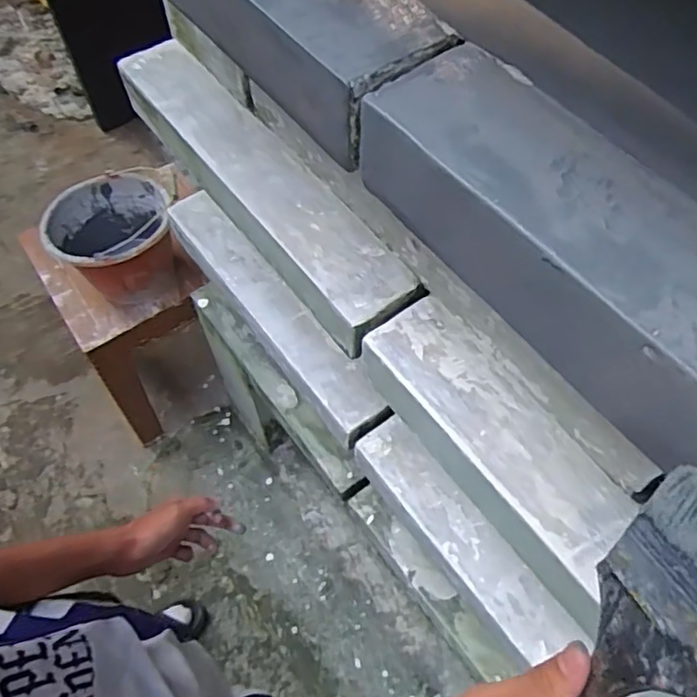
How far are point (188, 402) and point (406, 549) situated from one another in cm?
98.1

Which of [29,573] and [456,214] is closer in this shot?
[456,214]

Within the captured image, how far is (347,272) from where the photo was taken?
64.0cm

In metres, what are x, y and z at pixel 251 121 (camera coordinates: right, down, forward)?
(-0.121, -0.282, 0.763)

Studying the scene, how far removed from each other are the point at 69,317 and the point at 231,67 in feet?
2.860

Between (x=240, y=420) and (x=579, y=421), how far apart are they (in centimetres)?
131.9

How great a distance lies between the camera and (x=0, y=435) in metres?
1.746

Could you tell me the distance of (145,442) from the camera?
1.702m

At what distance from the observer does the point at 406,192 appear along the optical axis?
0.373 m

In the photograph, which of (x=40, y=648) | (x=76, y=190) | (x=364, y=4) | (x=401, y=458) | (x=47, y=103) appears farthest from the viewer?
(x=47, y=103)

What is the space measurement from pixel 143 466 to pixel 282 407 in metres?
0.693

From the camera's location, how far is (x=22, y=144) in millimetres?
2263

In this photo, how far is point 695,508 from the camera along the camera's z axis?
0.845ft

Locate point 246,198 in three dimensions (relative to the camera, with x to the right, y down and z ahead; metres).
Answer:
(-0.116, -0.171, 0.696)

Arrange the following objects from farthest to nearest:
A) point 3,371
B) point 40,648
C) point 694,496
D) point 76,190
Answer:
point 3,371 > point 76,190 > point 40,648 > point 694,496

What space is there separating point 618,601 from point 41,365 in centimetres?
189.3

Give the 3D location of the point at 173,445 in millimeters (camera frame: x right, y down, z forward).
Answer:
(-484, 269, 1700)

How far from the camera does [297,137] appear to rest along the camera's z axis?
69.4 cm

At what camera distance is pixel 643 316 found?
0.284m

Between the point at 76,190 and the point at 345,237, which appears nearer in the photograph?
the point at 345,237

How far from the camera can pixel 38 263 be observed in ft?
5.023

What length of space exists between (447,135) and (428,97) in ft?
0.121
